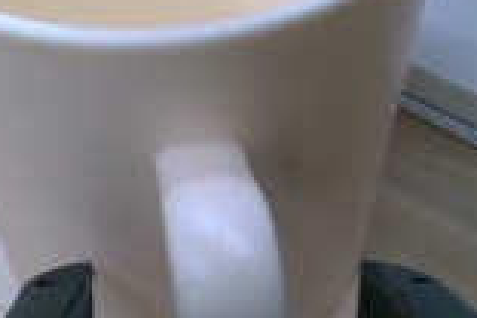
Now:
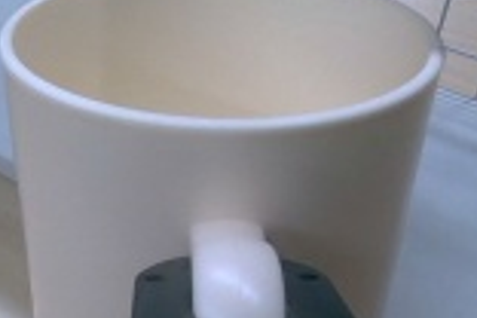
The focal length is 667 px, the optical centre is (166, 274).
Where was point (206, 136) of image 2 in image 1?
moved
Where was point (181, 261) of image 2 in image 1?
moved
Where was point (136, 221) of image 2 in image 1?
moved
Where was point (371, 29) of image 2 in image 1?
out of view
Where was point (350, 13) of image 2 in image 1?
out of view
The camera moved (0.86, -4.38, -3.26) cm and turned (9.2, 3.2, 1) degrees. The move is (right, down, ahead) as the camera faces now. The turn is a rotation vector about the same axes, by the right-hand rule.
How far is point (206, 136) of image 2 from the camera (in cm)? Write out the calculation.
In image 1: it moved, so can't triangulate
Depth ~ 9.1 cm
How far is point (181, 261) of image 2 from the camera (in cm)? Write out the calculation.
In image 1: it moved, so can't triangulate
Depth ~ 10.5 cm
